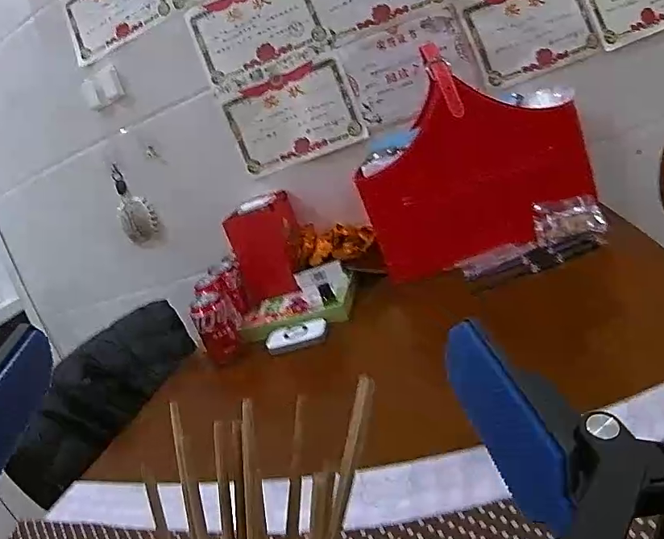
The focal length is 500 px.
From where this photo was taken, how far away is the wooden table at x=532, y=347? Use centimeters. A rough figure will do. Reply in plain English. Answer: Estimated at 57 centimetres.
Check: pixel x=64, y=193 nearer than 200 centimetres to camera? Return a boolean. Answer: true
What is the depth value of pixel x=234, y=235? Use centimeters. A rough figure will do. Reply in plain English. Answer: I'd estimate 97 centimetres.
camera to pixel x=612, y=238 distance pls
Use centimeters. A rough figure will do. Reply in plain English. Answer: Maybe 70 centimetres.
What's the camera depth reading for pixel x=188, y=118? Use centimeters. A rough figure will do. Reply in plain English. Answer: It's 105 centimetres away.
Ranking pixel x=380, y=239 and pixel x=10, y=520 by distance from the camera, which comes out farther? Reply in plain English. Answer: Farther: pixel x=10, y=520
Guess how far pixel x=232, y=335 is from the lens. Use centimeters. A rough figure will do. Reply in plain English. Answer: Roughly 84 centimetres from the viewpoint.
How far is it from the wooden table at x=532, y=347 over to pixel x=64, y=193? Use centimeters. A rough figure will do. Reply in plain English. Answer: Straight line: 116 centimetres.
